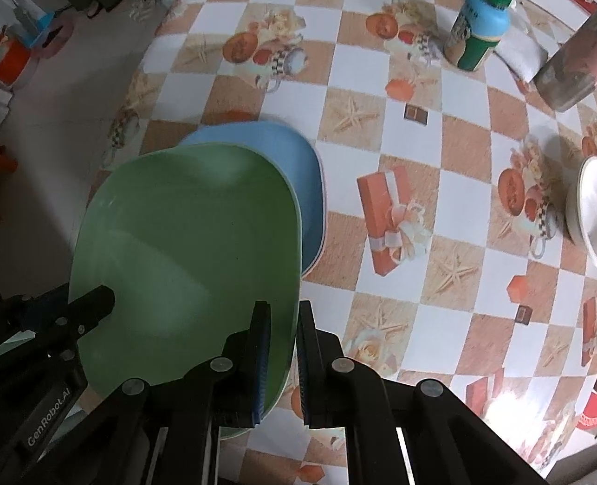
From the camera's point of view, is point (x=194, y=352) or point (x=252, y=464) farther away? Answer in a sentence.

Between point (x=194, y=352) and point (x=252, y=464), the one that lies farther from the camera is point (x=252, y=464).

Q: distance between point (x=490, y=399) and point (x=194, y=352)? Answer in a sentence.

Point (x=194, y=352) lies at a distance from point (x=490, y=399) of about 31cm.

Now find how far point (x=492, y=360) is from point (x=284, y=193). Answer in a sentence.

Point (x=284, y=193) and point (x=492, y=360) sit about 28cm from each other.

Work out which of point (x=284, y=193) and point (x=378, y=25) is closer to the camera. Answer in a sentence.

Weighing point (x=284, y=193) against point (x=378, y=25) for camera distance, the nearer is point (x=284, y=193).

Do you think point (x=490, y=399) or point (x=167, y=52) is closer to the camera? Answer in a sentence.

Of point (x=490, y=399) and point (x=167, y=52), the lower depth value goes to point (x=490, y=399).

Measure how far point (x=378, y=25) and point (x=252, y=464) are from each other. Answer in a sentence.

The straight-line distance between point (x=378, y=25) and point (x=252, y=464) is 52cm.

